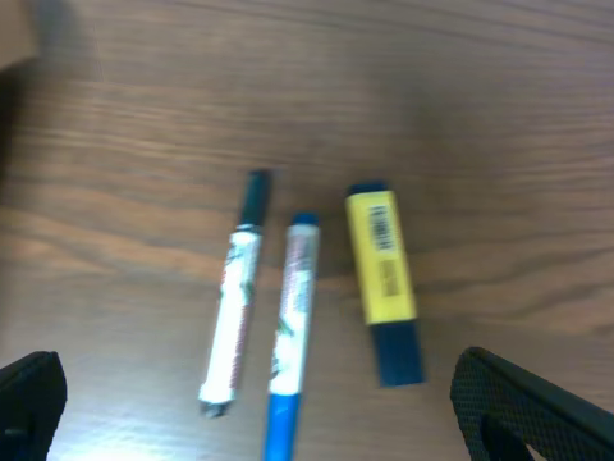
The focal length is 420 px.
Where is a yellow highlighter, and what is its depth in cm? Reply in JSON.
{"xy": [389, 305], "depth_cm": 22.8}
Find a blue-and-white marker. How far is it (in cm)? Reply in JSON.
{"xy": [303, 231], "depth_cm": 24.0}
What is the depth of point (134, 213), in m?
0.259
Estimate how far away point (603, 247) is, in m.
0.251
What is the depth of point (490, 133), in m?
0.271
